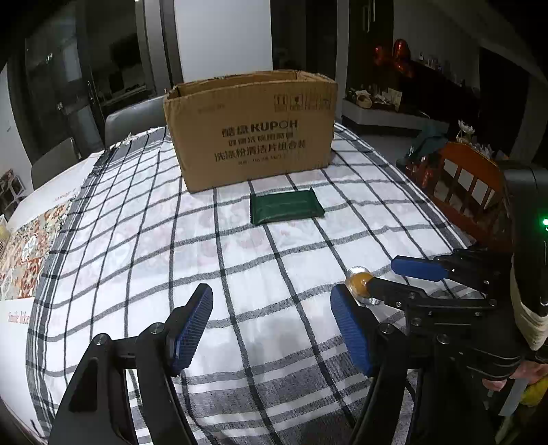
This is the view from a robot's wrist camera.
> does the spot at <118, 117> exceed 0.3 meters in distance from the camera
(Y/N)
Y.
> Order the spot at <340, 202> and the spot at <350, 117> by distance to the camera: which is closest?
spot at <340, 202>
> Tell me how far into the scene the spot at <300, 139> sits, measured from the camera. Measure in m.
0.282
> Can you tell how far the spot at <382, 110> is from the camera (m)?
1.826
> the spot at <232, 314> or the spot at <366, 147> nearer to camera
spot at <232, 314>
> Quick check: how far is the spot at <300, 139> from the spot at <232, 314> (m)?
0.245
